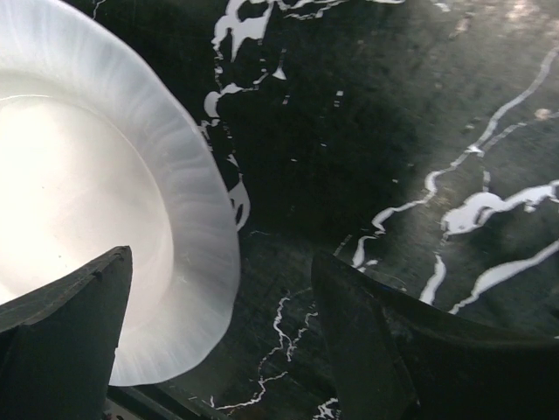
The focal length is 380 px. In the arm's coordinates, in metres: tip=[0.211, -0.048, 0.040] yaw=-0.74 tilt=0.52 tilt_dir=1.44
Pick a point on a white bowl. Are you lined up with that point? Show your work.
White bowl: at (40, 159)
Going straight down, the gripper lands at: (219, 258)
Offset right in the picture ≈ -0.095 m
Offset up in the picture ≈ 0.026 m
Picture right, in the arm's axes = (cos(yaw), sin(yaw)) = (cos(-0.74), sin(-0.74)) = (0.738, -0.674)
Picture up, in the arm's axes = (-sin(yaw), cos(yaw)) = (0.674, 0.738)
Move = offset right × picture right + offset up × picture up = -0.095 × (0.738, -0.674) + 0.026 × (0.674, 0.738) = (-0.053, 0.083) m
Target = tip + move = (0.211, -0.048) + (-0.053, 0.083) = (0.158, 0.035) m
Length of the move = √((-0.053)² + 0.083²) = 0.098 m
Lined up (within 0.02 m)? 0.098 ≥ 0.02, so no
